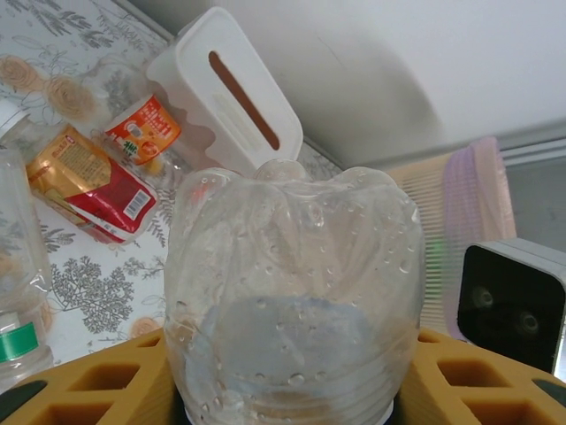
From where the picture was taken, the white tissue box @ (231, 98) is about 364 millimetres away.
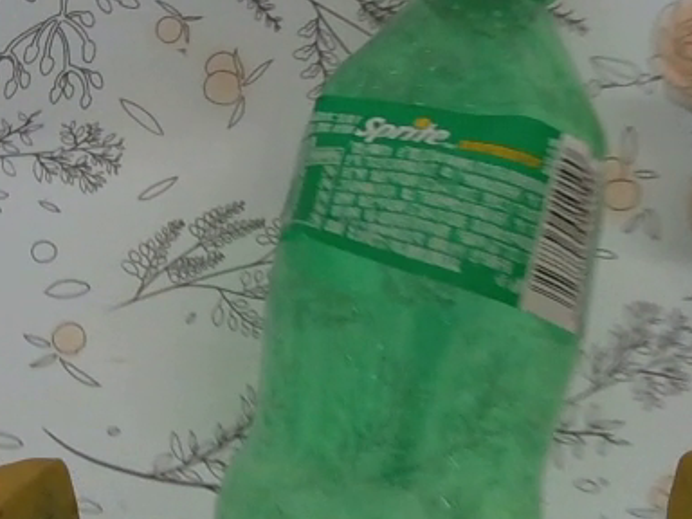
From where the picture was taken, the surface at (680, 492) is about 92 millimetres away.
